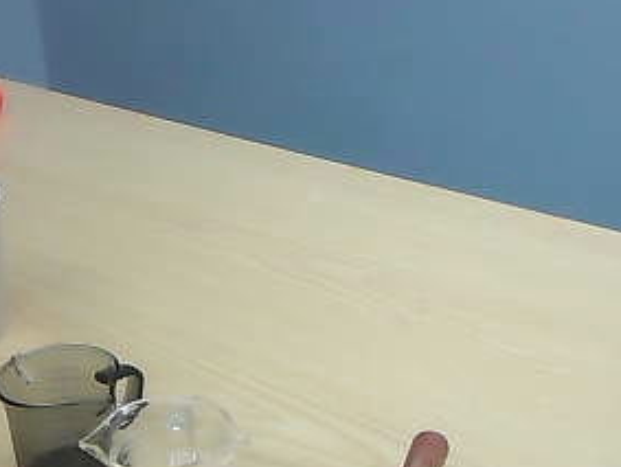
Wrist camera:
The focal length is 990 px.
**Judging by depth only, is the spot at 336,463 nearer to the viewer than the spot at 178,20? True or false?**
True

**what depth is the spot at 540,132 at**
1.96 m

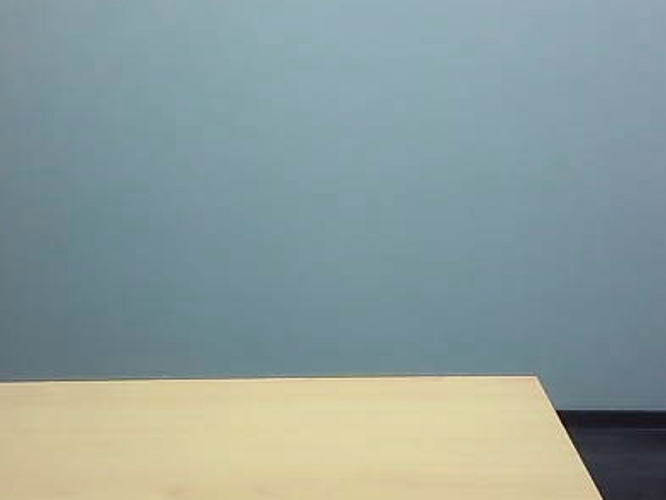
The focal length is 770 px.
**Judging by depth only, is the spot at 88,329 nearer to the viewer than the spot at 187,477? True or false?**
False

**what depth is the spot at 238,150 at**
1.81 m

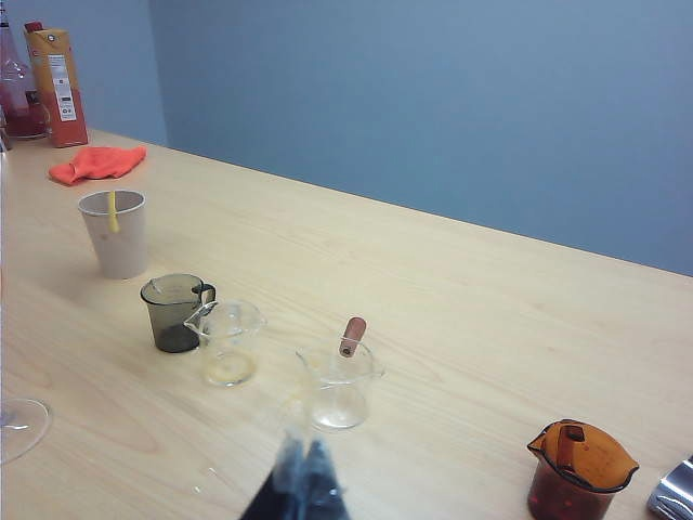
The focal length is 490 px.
**Judging by depth only, is the spot at 361,88 nearer to the viewer than the spot at 578,364? True or false?**
False

**what depth is the spot at 388,120 at**
1.94 m

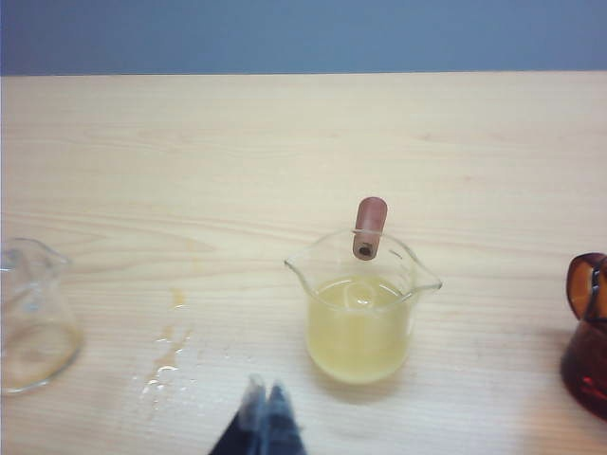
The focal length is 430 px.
**Judging by depth only, is the spot at 468,412 nearer to the viewer than the spot at 41,295? True or false?**
True

**what depth is the spot at 168,140 at**
0.46 m

